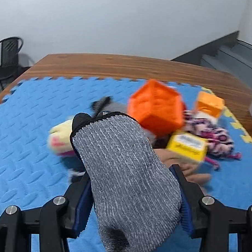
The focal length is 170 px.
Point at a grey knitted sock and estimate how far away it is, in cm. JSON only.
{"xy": [128, 178], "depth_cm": 8.4}
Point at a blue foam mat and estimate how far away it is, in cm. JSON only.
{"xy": [7, 150], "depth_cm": 21.4}
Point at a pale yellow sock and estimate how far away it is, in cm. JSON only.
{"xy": [59, 139], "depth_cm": 18.4}
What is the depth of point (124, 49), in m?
1.846
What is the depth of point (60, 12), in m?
1.489
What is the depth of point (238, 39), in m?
1.738
